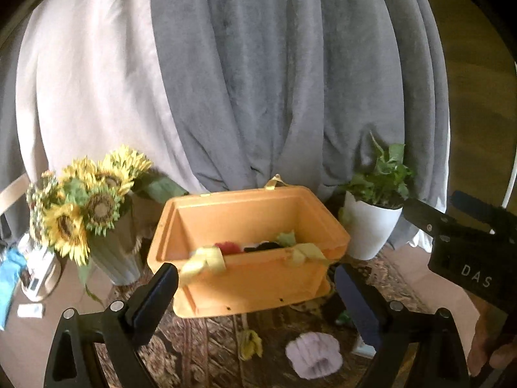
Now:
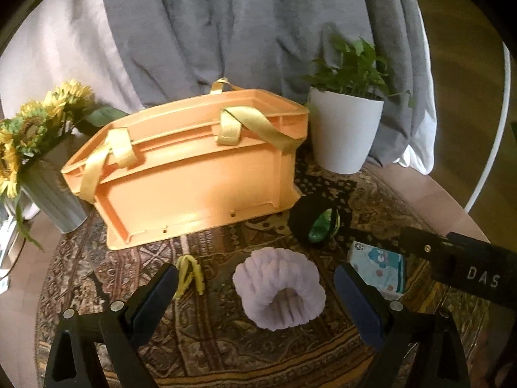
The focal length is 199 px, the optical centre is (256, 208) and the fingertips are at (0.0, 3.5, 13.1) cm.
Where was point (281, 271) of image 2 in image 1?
[321, 350]
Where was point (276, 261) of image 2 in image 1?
[318, 343]
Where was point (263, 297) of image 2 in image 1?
[309, 363]
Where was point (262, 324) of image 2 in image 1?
[303, 376]
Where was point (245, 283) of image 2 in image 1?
[297, 355]
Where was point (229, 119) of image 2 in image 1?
[298, 254]
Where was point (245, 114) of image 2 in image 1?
[309, 251]
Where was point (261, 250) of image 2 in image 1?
[307, 334]
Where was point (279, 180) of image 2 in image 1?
[318, 280]
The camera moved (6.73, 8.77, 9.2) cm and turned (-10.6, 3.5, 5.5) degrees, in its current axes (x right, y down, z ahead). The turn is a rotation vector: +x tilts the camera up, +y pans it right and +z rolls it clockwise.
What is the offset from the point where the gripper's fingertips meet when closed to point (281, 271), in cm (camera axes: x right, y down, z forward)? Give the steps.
Match in image 1: (321, 350)
Lens distortion: too large to triangulate
Depth by eye ≈ 14.0 cm
Right of the camera ≈ 1.8 cm
Down from the camera ≈ 4.6 cm
Offset = (right, down, depth) − fingertips = (1.8, 4.6, 14.0) − (0.0, 3.5, 13.1) = (1.8, 1.1, 0.9) cm
Between the fingers? maybe
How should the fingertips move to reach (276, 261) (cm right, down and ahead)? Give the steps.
Match in image 1: (318, 343)
Lens distortion: too large to triangulate
Depth by eye ≈ 15.3 cm
Right of the camera = (x − centre x) × depth / focal length = (276 − 256) × 15.3 / 199 = 1.5 cm
Down from the camera = (y − centre y) × depth / focal length = (261 − 208) × 15.3 / 199 = 4.1 cm
Offset = (right, down, depth) − fingertips = (1.5, 4.1, 15.3) − (0.0, 3.5, 13.1) = (1.5, 0.6, 2.2) cm
Between the fingers? no
